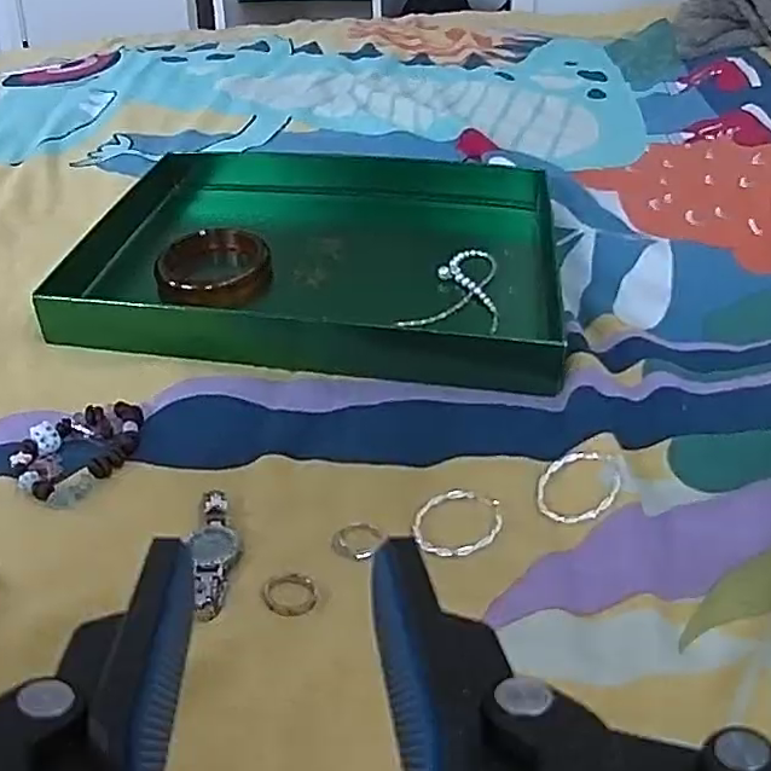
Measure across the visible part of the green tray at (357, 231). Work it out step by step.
Physical span ≈ 31.1 cm
Opposite edges: (83, 237), (557, 283)
Span in the image = √((557 - 83)² + (283 - 237)²) = 476 px
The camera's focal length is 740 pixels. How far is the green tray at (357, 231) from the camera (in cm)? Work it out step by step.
Depth = focal length × physical span / span in the image = 740 × 31.1 / 476 = 48.3 cm
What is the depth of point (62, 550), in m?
0.311
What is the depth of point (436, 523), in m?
0.308
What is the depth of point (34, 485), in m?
0.338
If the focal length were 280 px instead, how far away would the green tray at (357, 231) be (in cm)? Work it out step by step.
Depth = focal length × physical span / span in the image = 280 × 31.1 / 476 = 18.3 cm
